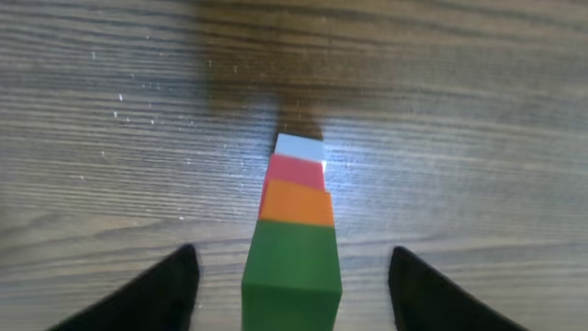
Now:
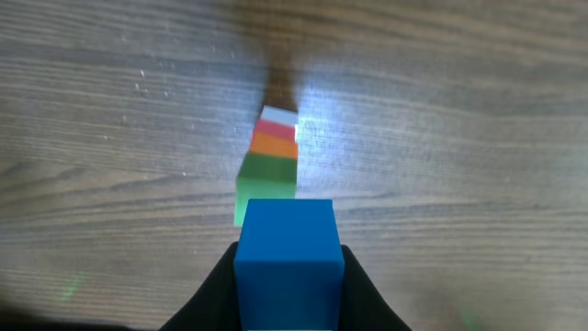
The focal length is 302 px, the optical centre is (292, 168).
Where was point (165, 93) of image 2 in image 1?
[151, 121]
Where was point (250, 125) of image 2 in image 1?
[261, 157]
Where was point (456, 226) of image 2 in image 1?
[527, 272]
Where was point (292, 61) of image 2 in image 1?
[314, 74]
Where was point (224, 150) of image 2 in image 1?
[230, 189]
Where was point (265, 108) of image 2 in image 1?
[281, 136]
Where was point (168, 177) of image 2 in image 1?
[162, 223]
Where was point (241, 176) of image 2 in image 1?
[249, 268]
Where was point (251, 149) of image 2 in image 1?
[263, 212]
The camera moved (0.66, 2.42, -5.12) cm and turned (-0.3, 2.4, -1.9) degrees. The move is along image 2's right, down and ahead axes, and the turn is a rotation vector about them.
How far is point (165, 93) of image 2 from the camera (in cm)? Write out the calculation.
In image 1: (151, 121)
Lens distortion: small
Corrected for the turn = (151, 121) rotated by (0.3, -2.4, 1.9) degrees = (137, 113)
Parallax in x = 137 - 165 = -28 px
Pixels from centre = 137 - 292 = -155 px
Depth = (focal length * move right - pixels from centre * move ahead) / parallax = (302 * 0.66 - (-155) * (-5.12)) / (-28) = (199.32 - 793.6) / (-28) = -594.28 / (-28) = 21.2 cm
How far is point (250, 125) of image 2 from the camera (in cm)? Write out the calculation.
In image 1: (261, 157)
Lens distortion: small
Corrected for the turn = (261, 157) rotated by (0.3, -2.4, 1.9) degrees = (249, 154)
Parallax in y = 154 - 125 = 29 px
Pixels from centre = 154 - 168 = -14 px
Depth = (focal length * move down - pixels from centre * move ahead) / parallax = (302 * 2.42 - (-14) * (-5.12)) / 29 = (730.84 - 71.68) / 29 = 659.16 / 29 = 22.7 cm
